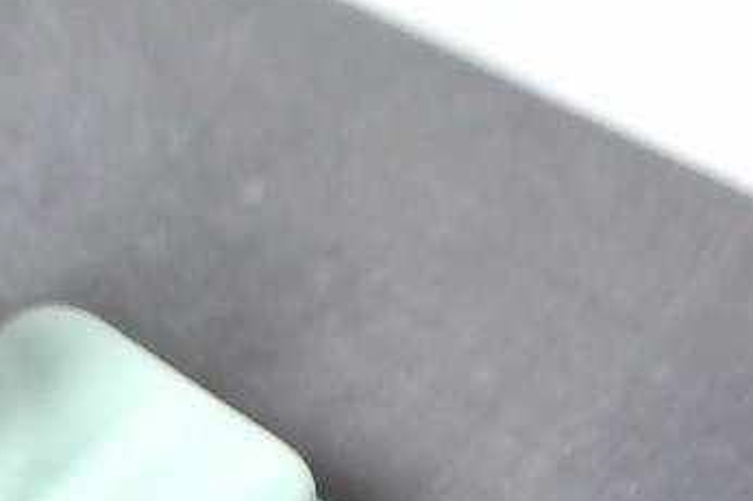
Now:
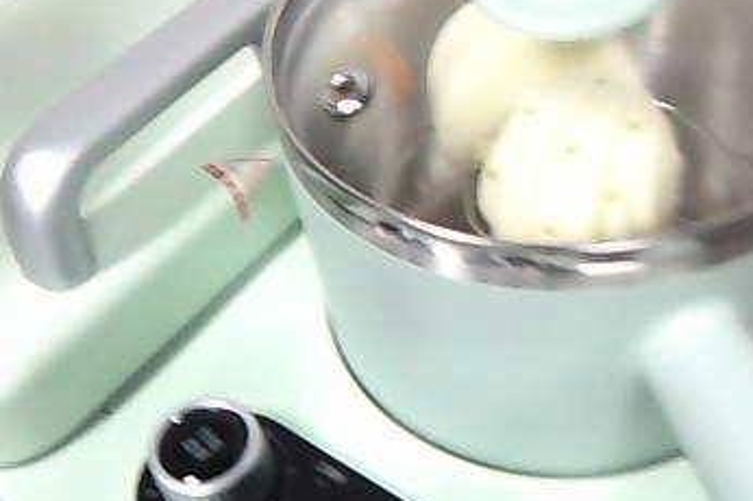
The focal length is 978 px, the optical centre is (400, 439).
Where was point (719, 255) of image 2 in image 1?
out of view
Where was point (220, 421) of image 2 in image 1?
out of view
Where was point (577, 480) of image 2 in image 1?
out of view
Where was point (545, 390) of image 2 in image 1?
out of view
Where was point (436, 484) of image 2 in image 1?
out of view
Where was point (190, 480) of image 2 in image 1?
out of view
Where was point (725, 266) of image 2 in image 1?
out of view
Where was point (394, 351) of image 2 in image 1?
out of view
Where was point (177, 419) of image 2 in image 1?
out of view
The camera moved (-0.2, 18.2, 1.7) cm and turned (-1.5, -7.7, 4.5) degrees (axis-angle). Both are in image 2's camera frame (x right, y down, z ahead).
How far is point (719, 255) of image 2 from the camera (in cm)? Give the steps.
Same point in image 1: out of view, so can't triangulate
Estimated depth ~ 21.8 cm
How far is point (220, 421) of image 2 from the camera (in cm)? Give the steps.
Same point in image 1: out of view, so can't triangulate
Estimated depth ~ 27.9 cm
